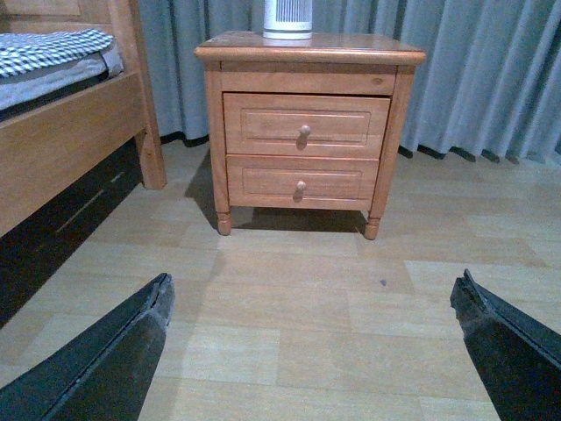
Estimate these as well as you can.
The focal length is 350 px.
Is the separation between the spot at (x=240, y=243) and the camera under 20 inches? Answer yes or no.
No
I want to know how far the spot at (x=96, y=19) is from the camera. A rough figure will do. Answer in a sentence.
From the lens, the spot at (x=96, y=19) is about 34 inches away.
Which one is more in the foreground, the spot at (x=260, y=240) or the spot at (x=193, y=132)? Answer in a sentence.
Of the spot at (x=193, y=132) and the spot at (x=260, y=240), the one nearer the lens is the spot at (x=260, y=240).
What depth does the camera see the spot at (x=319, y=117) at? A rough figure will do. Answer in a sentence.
The scene depth at the spot at (x=319, y=117) is 31 inches.
